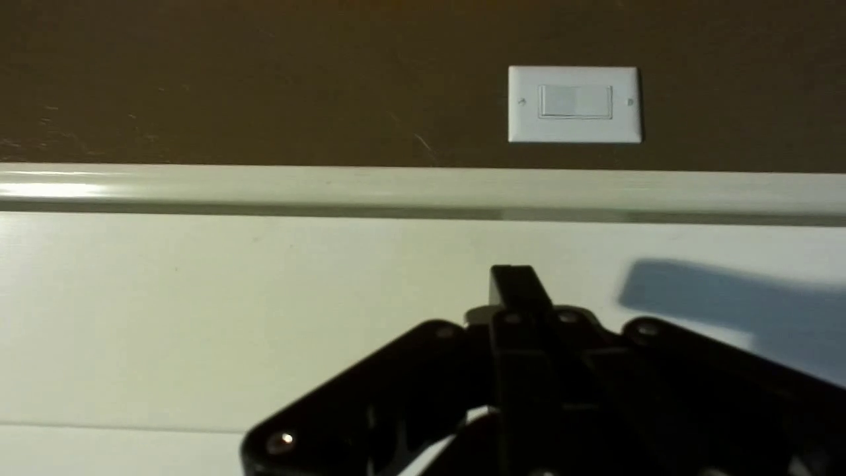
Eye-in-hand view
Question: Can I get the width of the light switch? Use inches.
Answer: 2.9 inches

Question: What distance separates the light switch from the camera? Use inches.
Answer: 18.0 inches

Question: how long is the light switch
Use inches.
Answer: 4.9 inches

